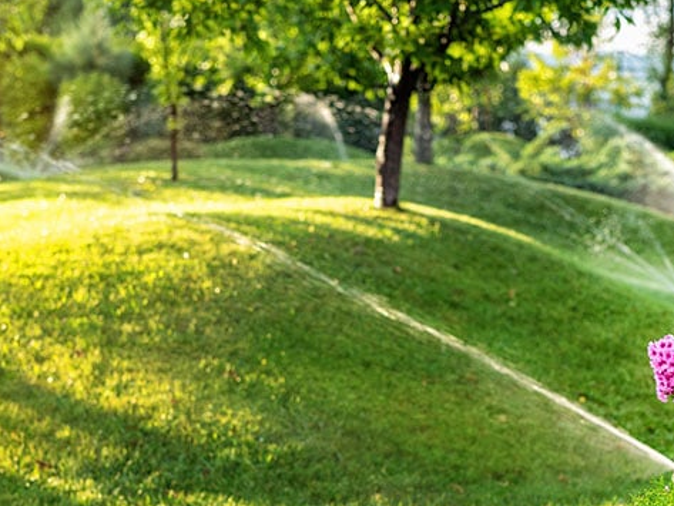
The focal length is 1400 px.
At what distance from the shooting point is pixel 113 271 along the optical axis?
10169 millimetres

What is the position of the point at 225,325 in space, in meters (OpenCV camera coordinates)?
(-0.75, 0.49, 9.49)

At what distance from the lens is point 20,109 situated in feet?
96.2

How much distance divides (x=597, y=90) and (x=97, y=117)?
10.2 m

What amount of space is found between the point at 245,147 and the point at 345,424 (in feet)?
57.6

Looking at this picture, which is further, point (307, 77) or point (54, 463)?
point (307, 77)

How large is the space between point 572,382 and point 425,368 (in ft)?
5.22

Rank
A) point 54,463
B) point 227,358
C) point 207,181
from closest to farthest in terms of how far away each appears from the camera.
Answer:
point 54,463
point 227,358
point 207,181

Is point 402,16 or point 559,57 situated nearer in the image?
point 402,16

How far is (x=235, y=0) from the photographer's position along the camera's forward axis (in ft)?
40.4

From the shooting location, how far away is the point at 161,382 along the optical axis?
8.59 meters

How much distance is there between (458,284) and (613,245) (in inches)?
315

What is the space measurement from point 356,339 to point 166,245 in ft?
6.09

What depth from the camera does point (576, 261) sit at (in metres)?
15.1

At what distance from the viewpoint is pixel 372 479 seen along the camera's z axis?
25.9 feet

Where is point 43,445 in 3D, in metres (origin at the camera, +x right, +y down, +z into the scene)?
(-1.61, 1.06, 7.76)

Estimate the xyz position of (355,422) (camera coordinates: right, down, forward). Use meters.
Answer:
(0.11, 1.04, 8.56)

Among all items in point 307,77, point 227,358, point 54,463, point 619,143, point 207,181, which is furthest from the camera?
point 619,143

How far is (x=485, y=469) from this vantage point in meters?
8.33

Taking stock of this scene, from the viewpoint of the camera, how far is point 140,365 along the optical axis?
8805 millimetres

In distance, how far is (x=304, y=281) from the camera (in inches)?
420

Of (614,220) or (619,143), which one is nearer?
(614,220)

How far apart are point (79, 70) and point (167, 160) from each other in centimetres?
686
